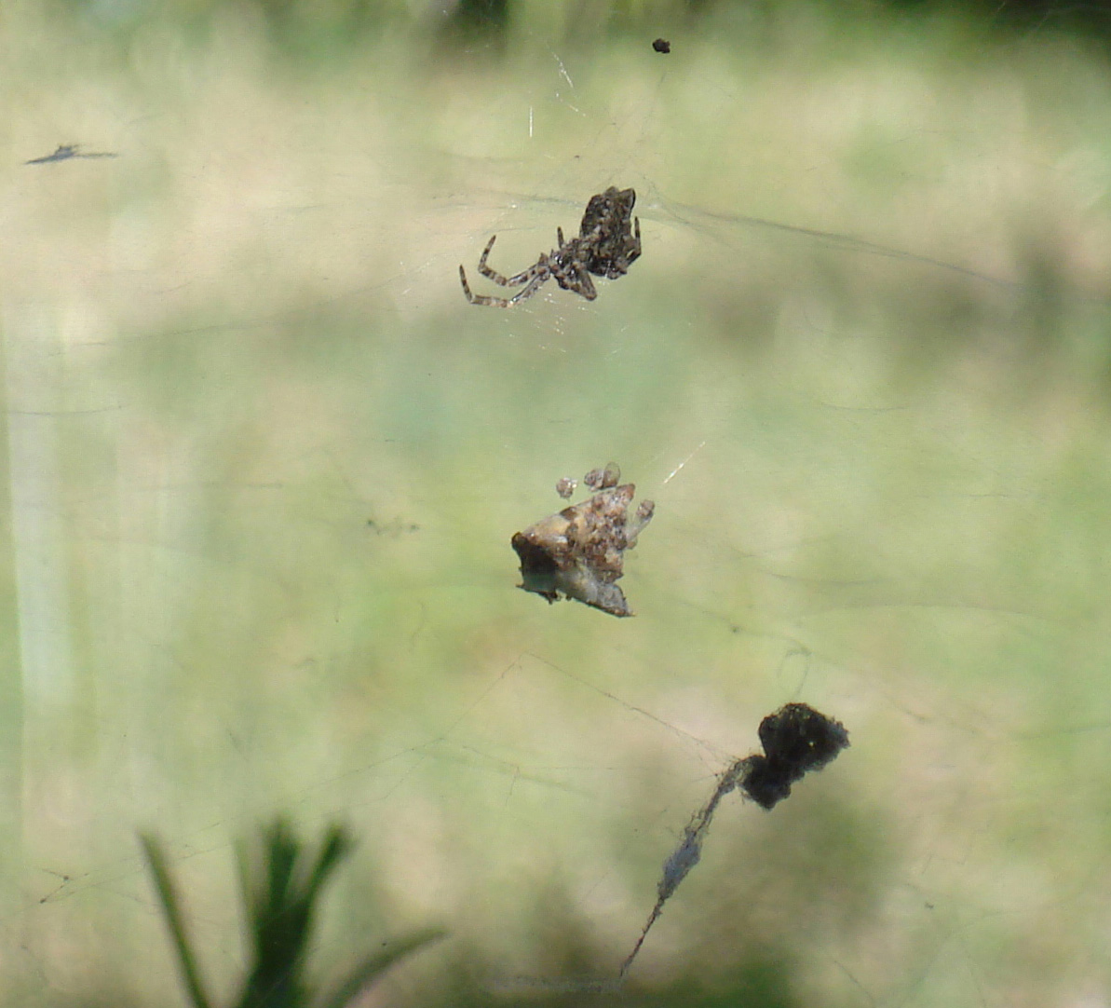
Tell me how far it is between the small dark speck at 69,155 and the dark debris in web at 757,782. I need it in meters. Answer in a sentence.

A string stretched from the small dark speck at 69,155 to the dark debris in web at 757,782 would measure 0.071 m.

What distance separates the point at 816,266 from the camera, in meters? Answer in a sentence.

The scene depth at the point at 816,266 is 0.097 m.

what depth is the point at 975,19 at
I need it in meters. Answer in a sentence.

In camera coordinates, the point at 975,19 has a depth of 0.095 m.

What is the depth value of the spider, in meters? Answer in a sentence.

The camera is separated from the spider by 0.097 m.

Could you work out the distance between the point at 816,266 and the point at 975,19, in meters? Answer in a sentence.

The Euclidean distance from the point at 816,266 to the point at 975,19 measures 0.021 m.

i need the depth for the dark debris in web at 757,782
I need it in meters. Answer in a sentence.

The range from the camera to the dark debris in web at 757,782 is 0.096 m.

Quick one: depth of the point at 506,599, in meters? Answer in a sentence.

Along the camera's viewing axis, the point at 506,599 is 0.096 m out.

